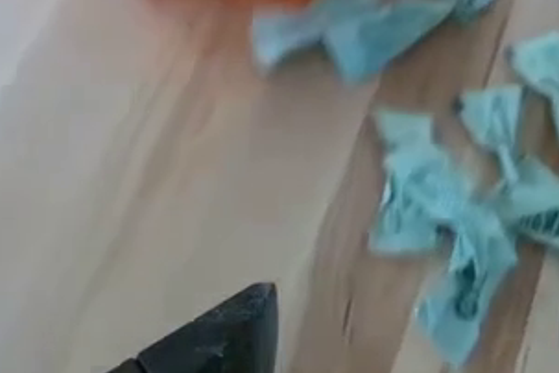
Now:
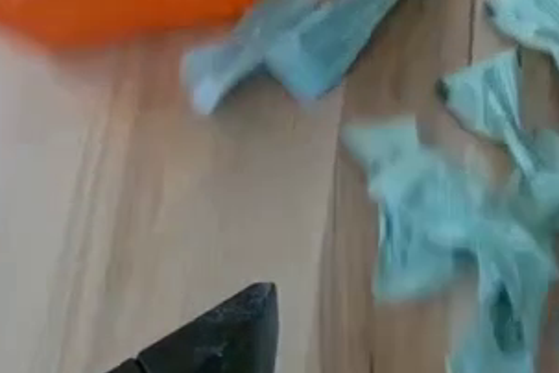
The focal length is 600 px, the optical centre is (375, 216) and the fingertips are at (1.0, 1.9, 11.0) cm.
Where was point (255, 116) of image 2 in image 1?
[303, 78]
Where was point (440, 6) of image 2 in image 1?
[472, 36]
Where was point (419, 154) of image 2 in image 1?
[429, 145]
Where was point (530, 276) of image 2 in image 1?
[495, 261]
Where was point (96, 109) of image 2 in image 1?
[171, 37]
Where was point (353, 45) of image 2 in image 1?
[397, 47]
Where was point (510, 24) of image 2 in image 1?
[524, 67]
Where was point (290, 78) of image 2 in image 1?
[340, 58]
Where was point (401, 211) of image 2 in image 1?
[405, 184]
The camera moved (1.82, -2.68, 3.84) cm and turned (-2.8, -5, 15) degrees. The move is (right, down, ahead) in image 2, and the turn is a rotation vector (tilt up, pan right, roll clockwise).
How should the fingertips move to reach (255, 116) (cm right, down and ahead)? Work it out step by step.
Same point in image 1: (303, 78)
Lens distortion: small
Without the rotation = (303, 78) rotated by (2.8, 5, -15) degrees = (318, 65)
Parallax in x = 318 - 255 = 63 px
Pixels from centre = 318 - 375 = -57 px
Depth = (focal length * move right - pixels from centre * move ahead) / parallax = (600 * 1.82 - (-57) * 3.84) / 63 = (1092 - (-218.88)) / 63 = 1310.88 / 63 = 20.8 cm
Right of the camera = (x - centre x) * depth / focal length = (255 - 375) * 20.8 / 600 = -4.2 cm
Down from the camera = (y - centre y) * depth / focal length = (116 - 216) * 20.8 / 600 = -3.5 cm
From the fingertips = (right, down, depth) - fingertips = (-4.2, -3.5, 20.8) - (1.0, 1.9, 11.0) = (-5.2, -5.4, 9.8) cm
Would the fingertips close on that exact spot? no
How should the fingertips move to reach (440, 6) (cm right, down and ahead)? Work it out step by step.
Same point in image 1: (472, 36)
Lens distortion: small
Without the rotation = (472, 36) rotated by (2.8, 5, -15) degrees = (472, -26)
Parallax in x = 472 - 440 = 32 px
Pixels from centre = 472 - 375 = 97 px
Depth = (focal length * move right - pixels from centre * move ahead) / parallax = (600 * 1.82 - 97 * 3.84) / 32 = (1092 - 372.48) / 32 = 719.52 / 32 = 22.5 cm
Right of the camera = (x - centre x) * depth / focal length = (440 - 375) * 22.5 / 600 = 2.4 cm
Down from the camera = (y - centre y) * depth / focal length = (6 - 216) * 22.5 / 600 = -7.9 cm
From the fingertips = (right, down, depth) - fingertips = (2.4, -7.9, 22.5) - (1.0, 1.9, 11.0) = (1.4, -9.8, 11.5) cm
Would the fingertips close on that exact spot? no
